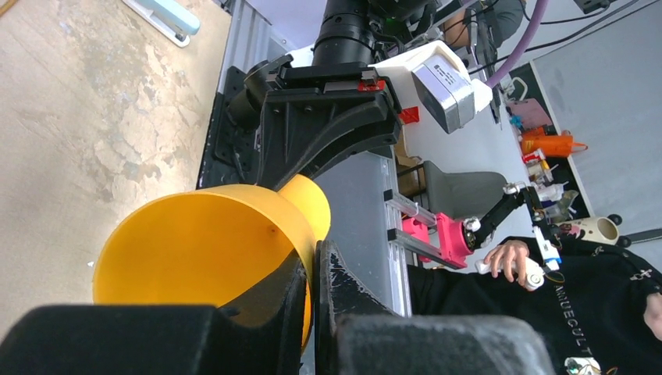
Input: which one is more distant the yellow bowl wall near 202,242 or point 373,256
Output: point 373,256
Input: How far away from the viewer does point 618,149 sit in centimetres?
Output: 229.5 centimeters
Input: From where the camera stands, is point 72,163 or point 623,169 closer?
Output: point 72,163
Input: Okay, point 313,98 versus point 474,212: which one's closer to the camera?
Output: point 313,98
